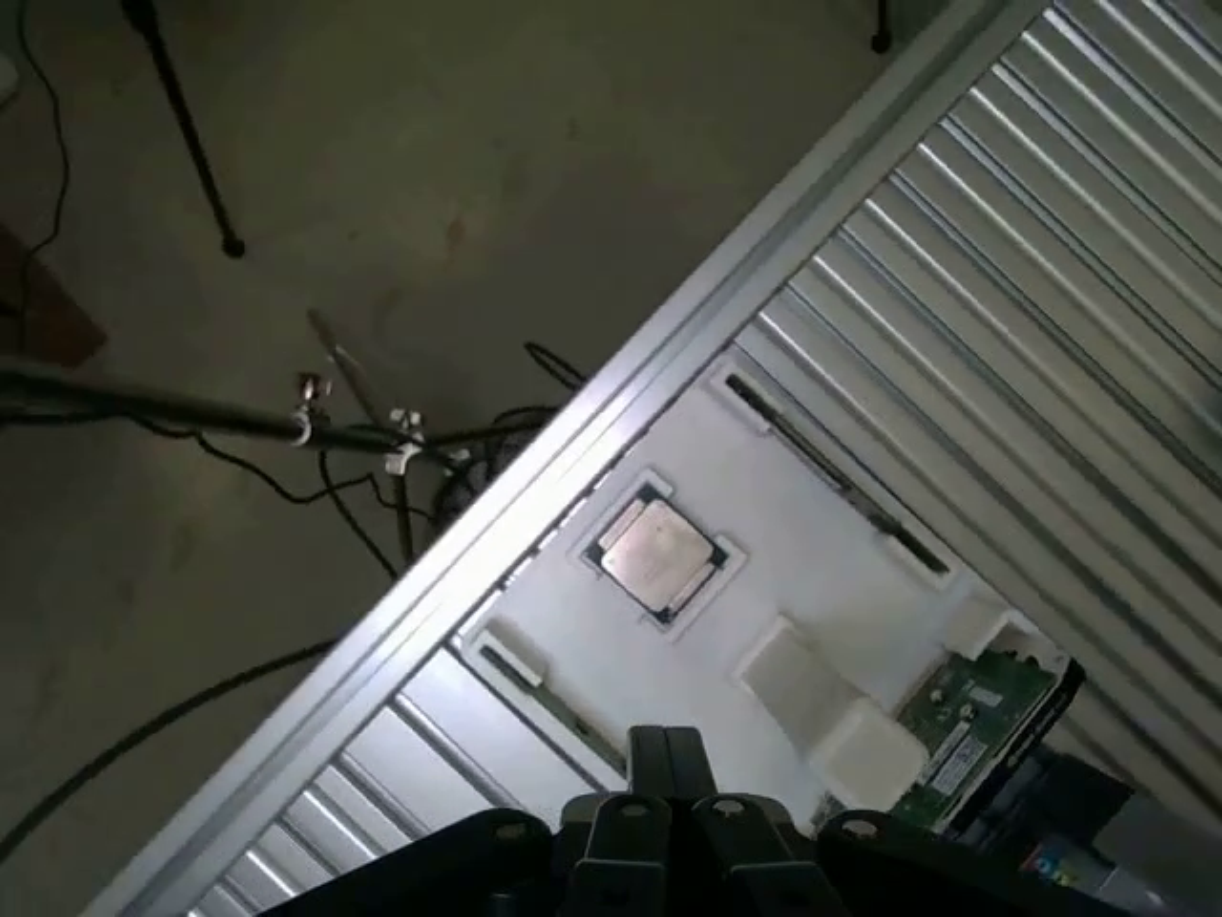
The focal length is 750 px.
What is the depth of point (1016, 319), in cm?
37.5
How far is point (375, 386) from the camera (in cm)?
123.4
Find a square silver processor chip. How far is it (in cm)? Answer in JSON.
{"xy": [659, 556], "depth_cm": 34.8}
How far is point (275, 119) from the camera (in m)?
1.26
